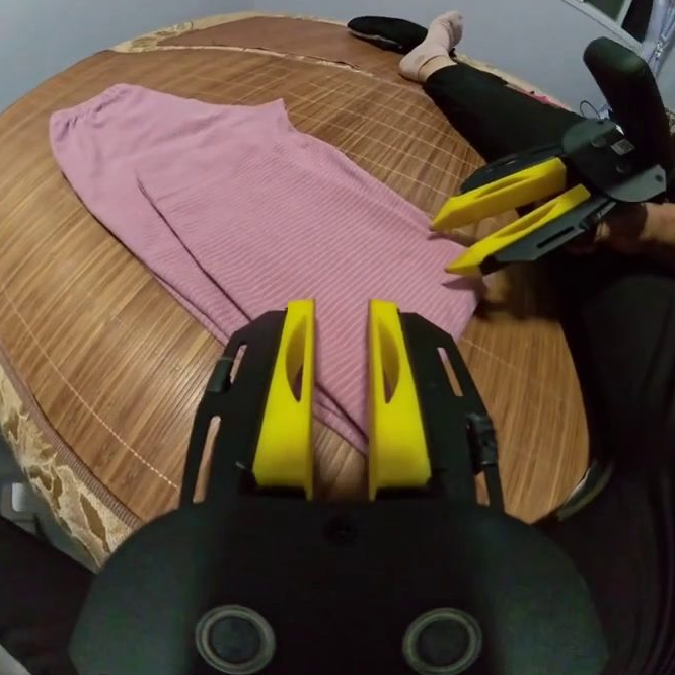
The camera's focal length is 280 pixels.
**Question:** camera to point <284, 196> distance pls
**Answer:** Point <284, 196> sits about 26.2cm away.

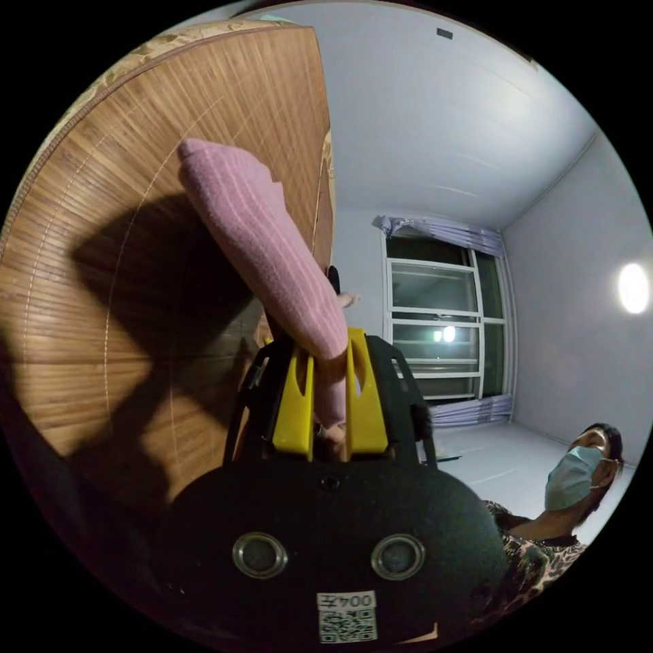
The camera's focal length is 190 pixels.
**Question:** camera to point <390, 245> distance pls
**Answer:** Point <390, 245> sits about 258.1cm away.

